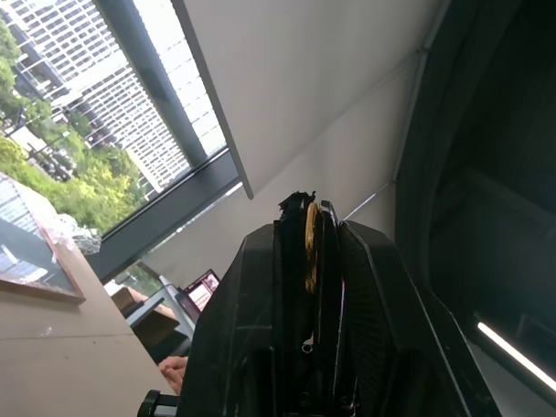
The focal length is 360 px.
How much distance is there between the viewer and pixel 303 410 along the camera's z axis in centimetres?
8.8

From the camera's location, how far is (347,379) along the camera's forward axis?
0.295 ft

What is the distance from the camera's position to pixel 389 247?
0.08 m

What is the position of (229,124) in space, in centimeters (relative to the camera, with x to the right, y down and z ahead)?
(-17.5, -31.0, 132.7)

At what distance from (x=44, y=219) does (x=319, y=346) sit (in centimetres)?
79.3

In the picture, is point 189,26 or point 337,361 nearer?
point 337,361

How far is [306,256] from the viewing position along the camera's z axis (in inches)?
3.78

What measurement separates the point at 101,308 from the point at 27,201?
26.8cm

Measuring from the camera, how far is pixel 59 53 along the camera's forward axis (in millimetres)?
1459

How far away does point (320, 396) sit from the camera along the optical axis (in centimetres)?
8.9

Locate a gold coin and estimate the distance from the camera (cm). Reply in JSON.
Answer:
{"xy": [310, 242], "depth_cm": 9.7}

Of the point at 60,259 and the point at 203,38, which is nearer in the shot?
the point at 60,259

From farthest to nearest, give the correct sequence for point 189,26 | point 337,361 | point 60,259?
point 189,26 > point 60,259 > point 337,361

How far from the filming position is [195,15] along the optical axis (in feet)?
3.02

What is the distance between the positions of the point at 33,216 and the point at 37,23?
3.502ft

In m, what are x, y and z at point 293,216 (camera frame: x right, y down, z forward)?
(0.004, 0.002, 0.101)

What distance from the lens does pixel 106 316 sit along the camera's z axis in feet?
2.32
